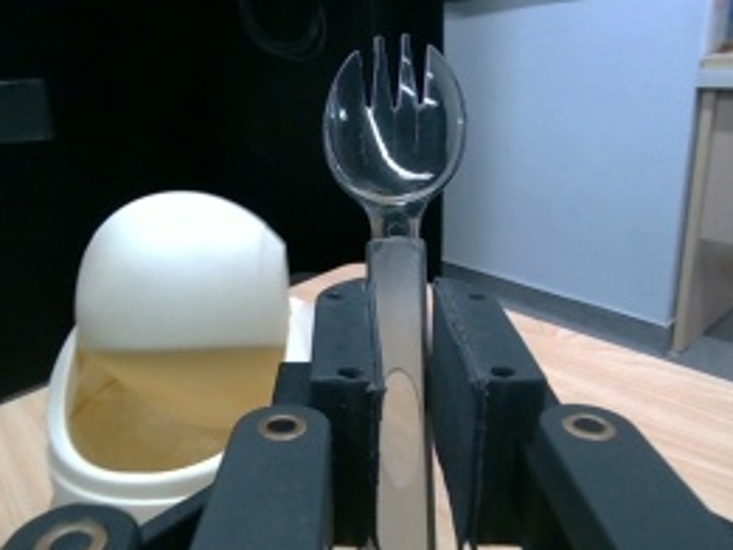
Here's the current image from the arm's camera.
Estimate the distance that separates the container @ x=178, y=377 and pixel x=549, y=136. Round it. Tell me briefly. Roughly 156 cm.
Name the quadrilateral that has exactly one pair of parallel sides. A trapezoid (or trapezium).
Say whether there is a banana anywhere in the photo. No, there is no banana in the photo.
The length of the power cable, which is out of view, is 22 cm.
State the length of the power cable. The power cable is 22 cm long.
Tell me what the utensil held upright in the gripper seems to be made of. It seems to be made of clear, see-through plastic.
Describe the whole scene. A dark two-jawed gripper holds a transparent spork upright in the middle of the view. To its left, a white container with a rounded top and a wide opening sits on a light wood-look surface. Behind them are a very dark area on the left and a pale bluish wall or panel on the right.
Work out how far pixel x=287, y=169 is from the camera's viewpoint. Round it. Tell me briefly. Roughly 154 cm from the viewpoint.
